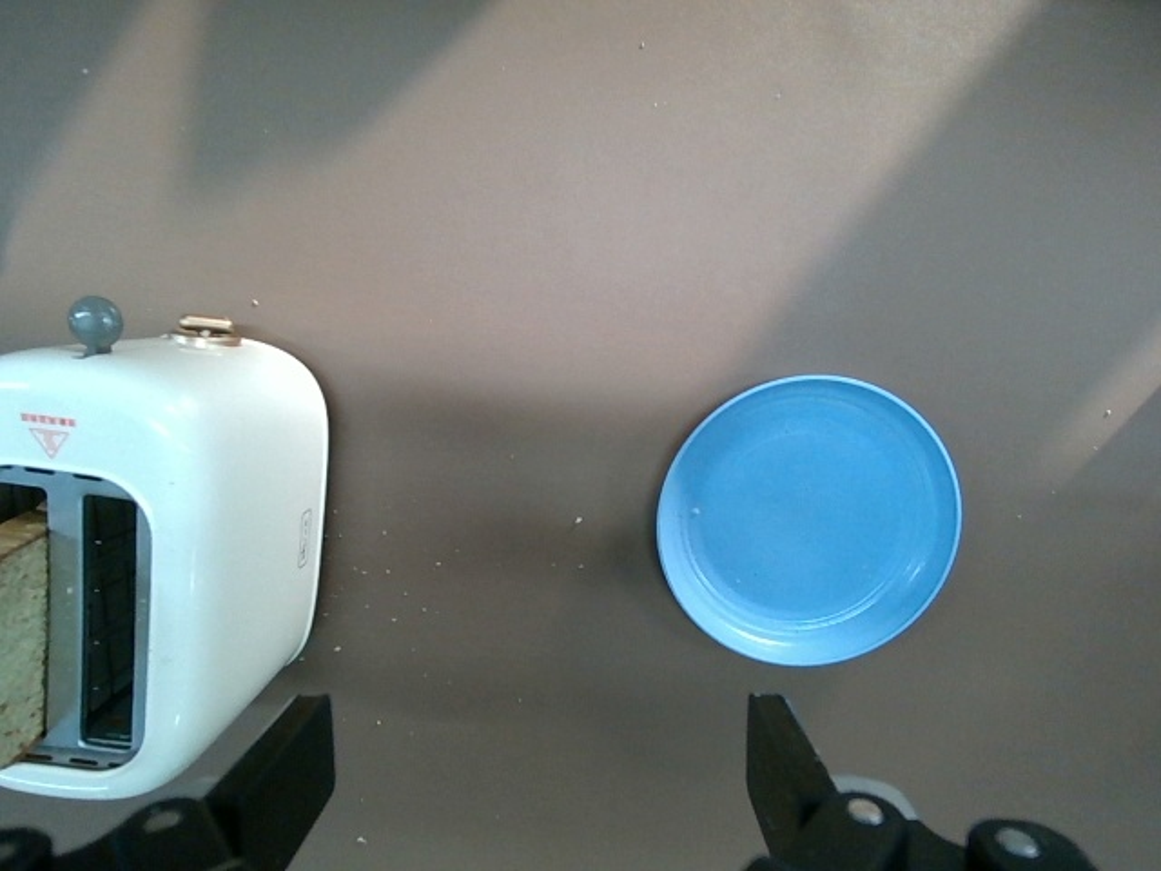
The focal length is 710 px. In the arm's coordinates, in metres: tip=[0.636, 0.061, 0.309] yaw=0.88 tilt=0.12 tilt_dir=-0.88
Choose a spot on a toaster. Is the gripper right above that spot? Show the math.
Toaster: at (167, 454)
Where the gripper would land: (582, 436)
Offset right in the image ~ -0.181 m
Offset up in the image ~ 0.028 m (measured parallel to the ground, though from here the point appears below the landing spot)
Image right, in the arm's axes = (cos(yaw), sin(yaw)) = (cos(0.88), sin(0.88)) = (0.637, 0.771)
Image up, in the arm's axes = (-sin(yaw), cos(yaw)) = (-0.771, 0.637)
Move = offset right * image right + offset up * image up = -0.181 * (0.637, 0.771) + 0.028 * (-0.771, 0.637) = (-0.137, -0.122) m
Goal = tip + move = (0.636, 0.061) + (-0.137, -0.122) = (0.499, -0.061) m
Distance to move = sqrt((-0.137)**2 + (-0.122)**2) = 0.183 m
Lined up (within 0.02 m)? 0.183 >= 0.02, so no
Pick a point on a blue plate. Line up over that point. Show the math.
Blue plate: at (808, 512)
Where the gripper would land: (582, 436)
Offset right in the image ~ 0.153 m
Offset up in the image ~ -0.054 m
Image right, in the arm's axes = (cos(yaw), sin(yaw)) = (cos(0.88), sin(0.88)) = (0.637, 0.771)
Image up, in the arm's axes = (-sin(yaw), cos(yaw)) = (-0.771, 0.637)
Move = offset right * image right + offset up * image up = 0.153 * (0.637, 0.771) + (-0.054) * (-0.771, 0.637) = (0.139, 0.084) m
Goal = tip + move = (0.636, 0.061) + (0.139, 0.084) = (0.775, 0.145) m
Distance to move = sqrt(0.139**2 + 0.084**2) = 0.162 m
Already lined up (within 0.02 m)? 0.162 >= 0.02, so no
